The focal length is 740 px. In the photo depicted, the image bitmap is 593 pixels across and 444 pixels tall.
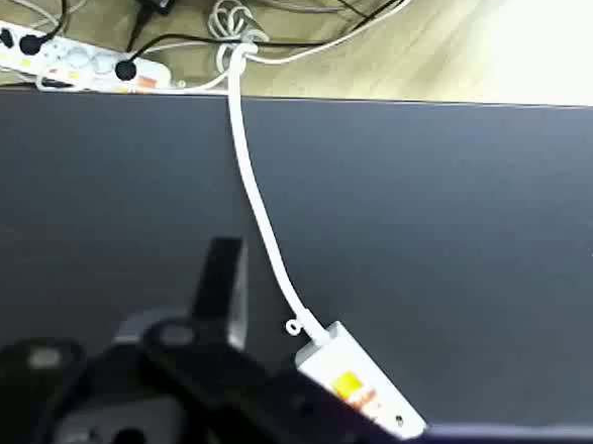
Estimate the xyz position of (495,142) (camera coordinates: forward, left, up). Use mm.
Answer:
(627, -170, 68)

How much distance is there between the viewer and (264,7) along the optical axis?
1466 millimetres

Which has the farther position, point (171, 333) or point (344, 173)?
point (344, 173)

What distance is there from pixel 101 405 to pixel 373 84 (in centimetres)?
144.3

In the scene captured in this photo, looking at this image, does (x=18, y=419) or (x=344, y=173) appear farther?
(x=344, y=173)

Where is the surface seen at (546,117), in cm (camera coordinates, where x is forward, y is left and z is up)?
(62.5, -21.3, 8.9)

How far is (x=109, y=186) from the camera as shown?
625 millimetres

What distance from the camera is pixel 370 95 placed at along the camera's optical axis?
4.978 ft

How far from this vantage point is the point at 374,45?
149.3cm

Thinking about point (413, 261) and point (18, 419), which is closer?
point (18, 419)

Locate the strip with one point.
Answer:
[380, 401]

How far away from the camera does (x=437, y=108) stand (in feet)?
2.028

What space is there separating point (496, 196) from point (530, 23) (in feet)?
3.239

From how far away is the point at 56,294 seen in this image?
0.643m

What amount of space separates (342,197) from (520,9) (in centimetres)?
103.7

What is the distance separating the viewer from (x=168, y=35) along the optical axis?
1454 mm

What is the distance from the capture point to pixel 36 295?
2.107ft

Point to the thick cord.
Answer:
(261,209)

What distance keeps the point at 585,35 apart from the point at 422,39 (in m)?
0.336
